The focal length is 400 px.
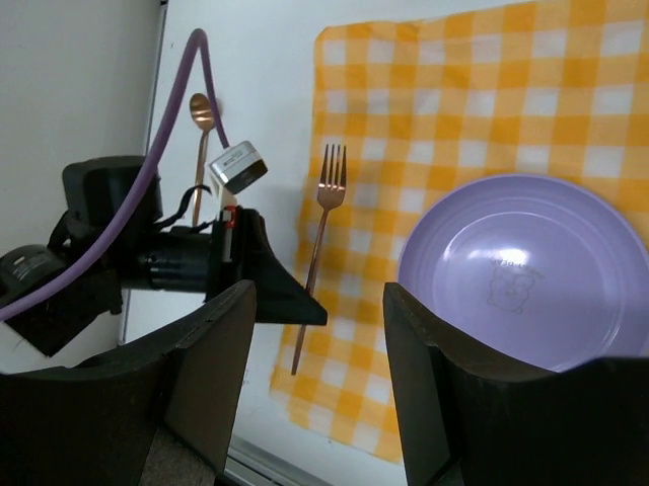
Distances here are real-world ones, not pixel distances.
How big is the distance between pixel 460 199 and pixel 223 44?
0.42 meters

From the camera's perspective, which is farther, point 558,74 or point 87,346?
point 87,346

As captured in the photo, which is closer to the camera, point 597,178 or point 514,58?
point 597,178

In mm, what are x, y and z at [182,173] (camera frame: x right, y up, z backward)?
(-230, 101, -603)

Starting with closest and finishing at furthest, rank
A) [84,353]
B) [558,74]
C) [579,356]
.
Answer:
1. [579,356]
2. [558,74]
3. [84,353]

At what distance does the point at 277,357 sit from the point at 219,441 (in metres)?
0.37

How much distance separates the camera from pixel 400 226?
0.41 m

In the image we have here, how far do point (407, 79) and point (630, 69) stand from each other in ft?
0.61

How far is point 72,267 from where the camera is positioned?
0.27 metres

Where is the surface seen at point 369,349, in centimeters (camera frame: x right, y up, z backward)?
(3.8, -11.6, -41.8)

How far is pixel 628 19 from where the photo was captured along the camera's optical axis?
313 millimetres

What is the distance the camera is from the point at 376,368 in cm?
41.3

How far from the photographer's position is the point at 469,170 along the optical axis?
374mm

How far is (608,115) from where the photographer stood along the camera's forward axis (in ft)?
1.05

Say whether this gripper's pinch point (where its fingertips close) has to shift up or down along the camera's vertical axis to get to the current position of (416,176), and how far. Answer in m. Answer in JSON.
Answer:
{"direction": "up", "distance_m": 0.083}

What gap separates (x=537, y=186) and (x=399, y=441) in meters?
0.28

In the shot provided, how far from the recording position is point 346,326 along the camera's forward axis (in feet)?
1.43

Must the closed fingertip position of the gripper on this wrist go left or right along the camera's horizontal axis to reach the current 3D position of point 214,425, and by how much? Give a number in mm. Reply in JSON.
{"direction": "left", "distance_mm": 25}

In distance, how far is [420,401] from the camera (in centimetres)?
8.8

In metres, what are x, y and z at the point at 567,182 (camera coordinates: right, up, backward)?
(0.185, 0.045, -0.312)

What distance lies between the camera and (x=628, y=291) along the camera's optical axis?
295 millimetres

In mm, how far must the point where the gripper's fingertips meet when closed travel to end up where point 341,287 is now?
292

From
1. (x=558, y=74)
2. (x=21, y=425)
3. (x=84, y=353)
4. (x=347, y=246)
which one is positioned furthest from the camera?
(x=84, y=353)

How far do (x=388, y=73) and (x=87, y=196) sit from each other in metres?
0.30

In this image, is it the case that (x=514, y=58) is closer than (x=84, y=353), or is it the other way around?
(x=514, y=58)

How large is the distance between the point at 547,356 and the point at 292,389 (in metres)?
0.26

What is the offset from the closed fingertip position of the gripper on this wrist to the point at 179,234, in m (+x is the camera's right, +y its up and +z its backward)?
(-0.128, 0.024, -0.197)
